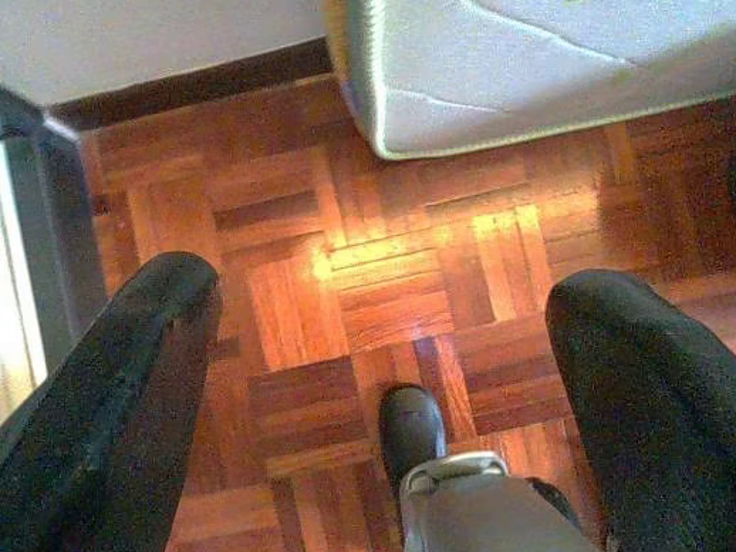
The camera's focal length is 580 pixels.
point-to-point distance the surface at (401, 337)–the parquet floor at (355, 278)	0.09 m
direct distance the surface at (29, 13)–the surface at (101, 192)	0.28 m
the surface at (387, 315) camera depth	0.68 m
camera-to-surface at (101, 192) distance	0.69 m
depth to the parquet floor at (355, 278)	0.68 m
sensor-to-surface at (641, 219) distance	0.69 m
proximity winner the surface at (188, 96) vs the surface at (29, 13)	the surface at (29, 13)
